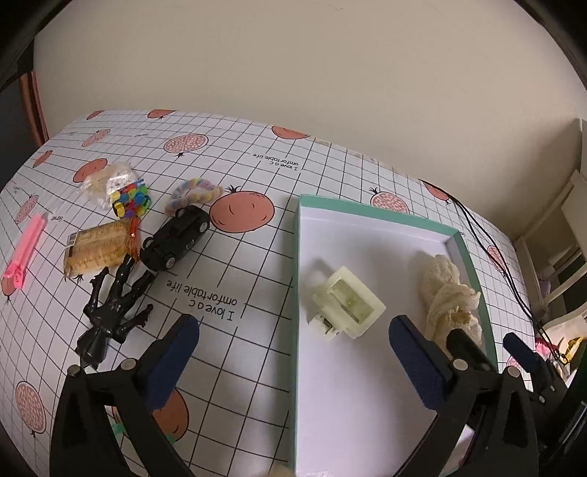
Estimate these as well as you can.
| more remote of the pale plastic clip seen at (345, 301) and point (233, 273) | Point (233, 273). |
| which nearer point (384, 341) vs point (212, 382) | Point (212, 382). |
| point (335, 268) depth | 21.6 cm. |
